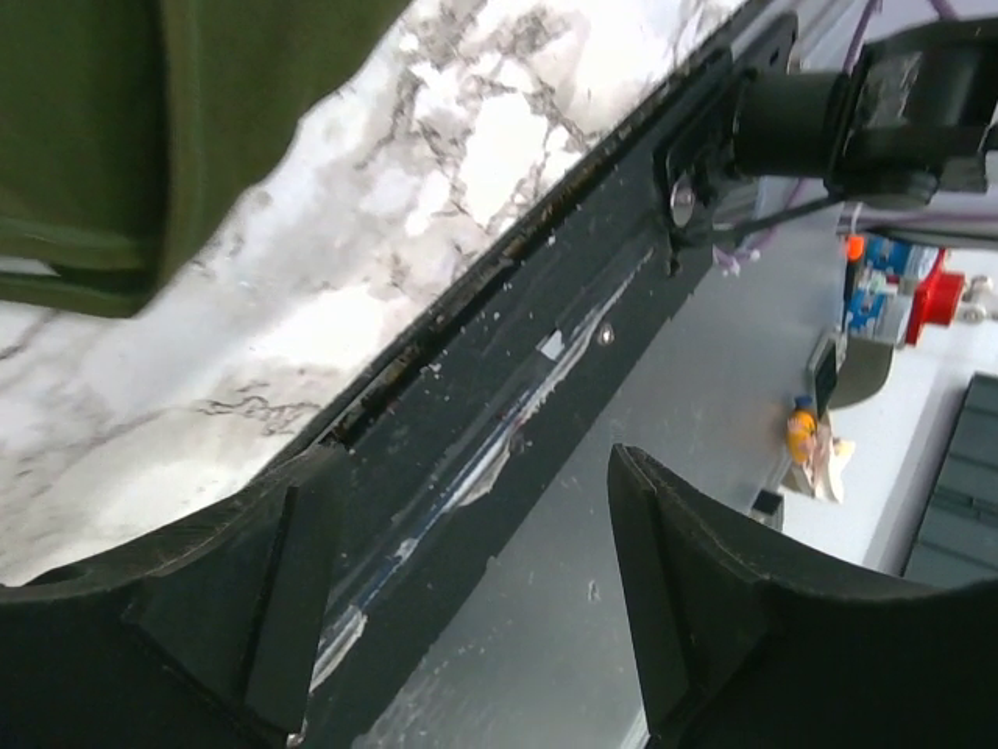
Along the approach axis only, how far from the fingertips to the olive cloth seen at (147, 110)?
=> 0.064 m ahead.
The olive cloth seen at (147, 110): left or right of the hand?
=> Left for the olive cloth seen at (147, 110).
